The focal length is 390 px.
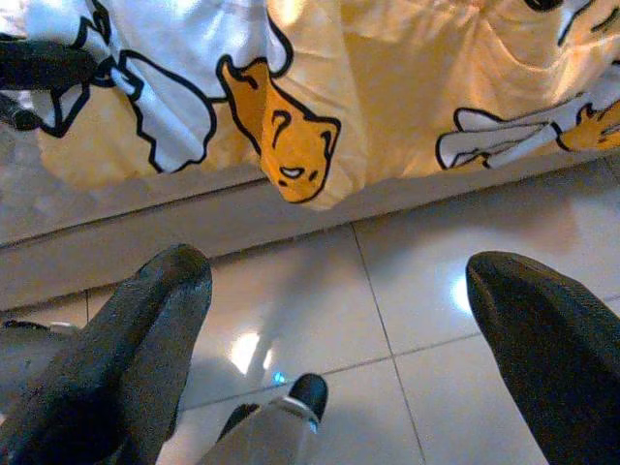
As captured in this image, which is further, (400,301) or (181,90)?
(400,301)

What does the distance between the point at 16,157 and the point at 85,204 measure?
11.2 centimetres

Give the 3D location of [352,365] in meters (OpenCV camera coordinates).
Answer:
(0.073, 0.232, 0.677)

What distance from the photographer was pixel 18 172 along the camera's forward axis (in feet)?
1.367

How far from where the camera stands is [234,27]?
0.292 metres

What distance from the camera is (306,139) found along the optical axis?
343mm

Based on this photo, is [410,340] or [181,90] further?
[410,340]

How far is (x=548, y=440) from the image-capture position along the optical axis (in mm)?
74

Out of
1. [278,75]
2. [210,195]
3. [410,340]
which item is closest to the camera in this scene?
[278,75]

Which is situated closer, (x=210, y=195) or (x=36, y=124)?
(x=36, y=124)

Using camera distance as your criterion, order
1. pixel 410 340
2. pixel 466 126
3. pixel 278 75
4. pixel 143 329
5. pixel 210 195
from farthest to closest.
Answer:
pixel 410 340 > pixel 210 195 > pixel 466 126 > pixel 278 75 > pixel 143 329

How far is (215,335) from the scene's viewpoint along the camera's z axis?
2.306 feet

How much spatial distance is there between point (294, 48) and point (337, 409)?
572 mm

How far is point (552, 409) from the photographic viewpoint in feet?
0.237

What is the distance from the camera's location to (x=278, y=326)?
701mm

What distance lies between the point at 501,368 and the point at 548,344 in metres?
0.022

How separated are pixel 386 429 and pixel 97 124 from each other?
1.971 feet

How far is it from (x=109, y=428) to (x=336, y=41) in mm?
298

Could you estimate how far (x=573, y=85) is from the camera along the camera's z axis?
0.389 metres

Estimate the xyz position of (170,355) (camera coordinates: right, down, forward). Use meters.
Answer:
(-0.026, 0.023, 0.074)

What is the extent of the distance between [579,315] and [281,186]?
1.109 feet

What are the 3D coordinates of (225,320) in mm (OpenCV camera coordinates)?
(-153, 161, 710)

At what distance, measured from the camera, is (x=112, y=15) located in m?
0.278
